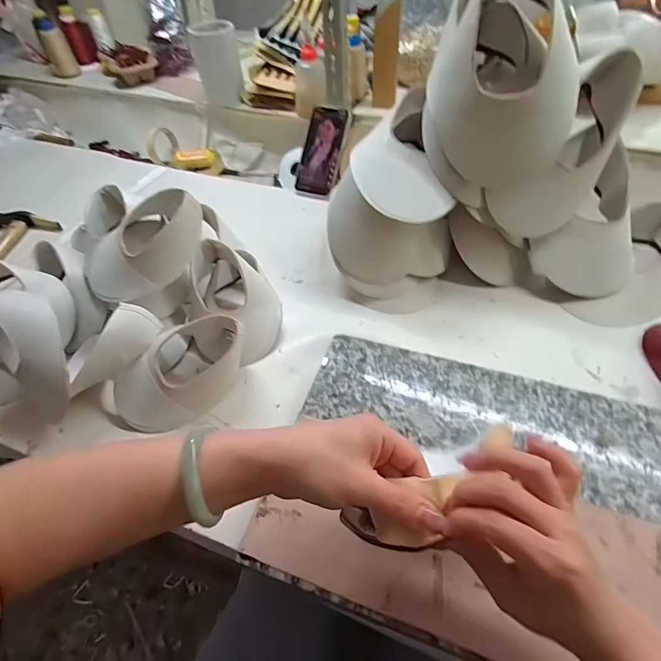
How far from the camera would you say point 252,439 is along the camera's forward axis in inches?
10.81

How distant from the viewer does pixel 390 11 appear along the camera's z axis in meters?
0.683

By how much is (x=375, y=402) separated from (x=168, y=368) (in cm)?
27.6

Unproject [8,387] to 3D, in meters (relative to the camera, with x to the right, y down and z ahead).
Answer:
(-0.404, 0.071, 0.508)

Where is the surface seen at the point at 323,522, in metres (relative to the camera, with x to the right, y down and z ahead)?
(-0.007, 0.178, 0.375)

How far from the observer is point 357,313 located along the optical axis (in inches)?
23.07

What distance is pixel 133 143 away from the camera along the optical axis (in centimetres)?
108.9

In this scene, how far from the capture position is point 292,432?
0.285 metres

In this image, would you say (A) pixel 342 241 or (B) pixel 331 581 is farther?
(A) pixel 342 241

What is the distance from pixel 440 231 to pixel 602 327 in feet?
0.836

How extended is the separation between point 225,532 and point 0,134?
1163mm

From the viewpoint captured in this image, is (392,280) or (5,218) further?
(5,218)

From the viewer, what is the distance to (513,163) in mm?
506

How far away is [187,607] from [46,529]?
917 millimetres

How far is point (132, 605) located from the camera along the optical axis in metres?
0.964

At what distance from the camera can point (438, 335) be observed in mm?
552

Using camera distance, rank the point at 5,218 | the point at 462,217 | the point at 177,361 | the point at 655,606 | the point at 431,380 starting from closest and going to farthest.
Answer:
the point at 655,606 → the point at 431,380 → the point at 177,361 → the point at 462,217 → the point at 5,218

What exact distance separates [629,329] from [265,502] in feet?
1.684

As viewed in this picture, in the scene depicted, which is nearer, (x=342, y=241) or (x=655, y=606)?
(x=655, y=606)

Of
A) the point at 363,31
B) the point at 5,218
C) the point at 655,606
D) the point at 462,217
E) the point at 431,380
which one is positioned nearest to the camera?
the point at 655,606

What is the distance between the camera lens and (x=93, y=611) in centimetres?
97.2

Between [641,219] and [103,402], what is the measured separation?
845mm

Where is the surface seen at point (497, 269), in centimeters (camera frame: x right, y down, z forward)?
(24.8, -9.1, 60.2)
